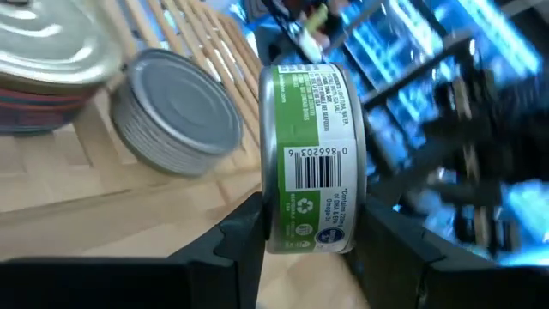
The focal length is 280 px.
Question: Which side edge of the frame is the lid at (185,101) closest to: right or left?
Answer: Left

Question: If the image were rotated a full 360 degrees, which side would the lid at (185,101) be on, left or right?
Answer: Left

